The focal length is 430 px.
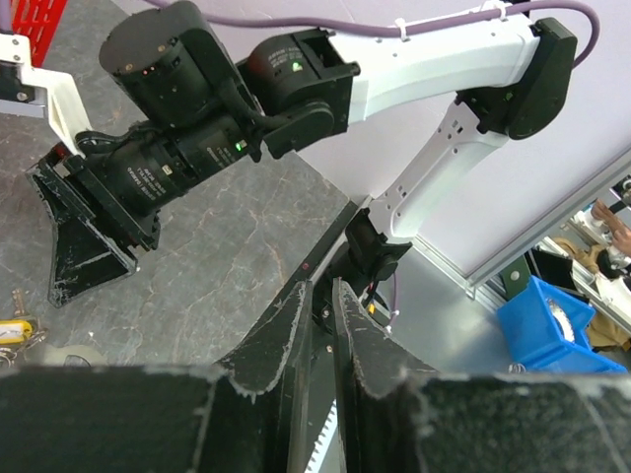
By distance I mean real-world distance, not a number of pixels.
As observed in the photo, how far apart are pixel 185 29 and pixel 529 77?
1.000 ft

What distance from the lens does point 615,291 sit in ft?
4.23

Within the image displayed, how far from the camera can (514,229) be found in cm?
84.6

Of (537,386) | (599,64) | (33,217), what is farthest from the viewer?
(599,64)

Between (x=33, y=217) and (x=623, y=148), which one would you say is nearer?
(x=33, y=217)

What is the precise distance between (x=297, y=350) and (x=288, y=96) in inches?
9.41

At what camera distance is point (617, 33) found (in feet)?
2.11

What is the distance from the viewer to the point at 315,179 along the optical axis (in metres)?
0.86

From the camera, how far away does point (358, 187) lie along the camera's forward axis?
36.47 inches

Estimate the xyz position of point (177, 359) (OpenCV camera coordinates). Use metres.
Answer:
(-0.149, 0.133, 0.465)

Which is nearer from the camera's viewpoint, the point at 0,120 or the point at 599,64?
the point at 0,120

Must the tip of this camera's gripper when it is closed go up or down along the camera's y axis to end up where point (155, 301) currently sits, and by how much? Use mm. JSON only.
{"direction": "down", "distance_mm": 56}

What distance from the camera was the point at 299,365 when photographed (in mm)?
94

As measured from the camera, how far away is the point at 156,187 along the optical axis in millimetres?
311

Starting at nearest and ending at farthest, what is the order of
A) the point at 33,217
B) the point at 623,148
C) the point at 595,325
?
1. the point at 33,217
2. the point at 623,148
3. the point at 595,325

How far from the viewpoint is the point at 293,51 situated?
313mm

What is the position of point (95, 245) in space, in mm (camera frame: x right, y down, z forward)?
(-166, 7, 324)

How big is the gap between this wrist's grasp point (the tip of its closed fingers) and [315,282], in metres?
0.52

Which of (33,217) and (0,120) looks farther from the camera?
(0,120)

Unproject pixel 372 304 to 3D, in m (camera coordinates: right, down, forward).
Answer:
(0.093, 0.112, 0.692)

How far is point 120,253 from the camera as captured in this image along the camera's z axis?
32.8 centimetres

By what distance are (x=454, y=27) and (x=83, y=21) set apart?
2.368 feet

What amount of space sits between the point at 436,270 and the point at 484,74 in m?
0.57

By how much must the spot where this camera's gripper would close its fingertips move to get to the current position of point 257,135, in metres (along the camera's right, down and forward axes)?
(-0.044, -0.092, 0.158)

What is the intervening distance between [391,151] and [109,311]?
0.61m

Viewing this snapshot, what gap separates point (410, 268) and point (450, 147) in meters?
0.39

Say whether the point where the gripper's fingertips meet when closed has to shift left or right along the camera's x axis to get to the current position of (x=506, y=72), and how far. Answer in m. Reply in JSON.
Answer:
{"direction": "right", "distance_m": 0.169}
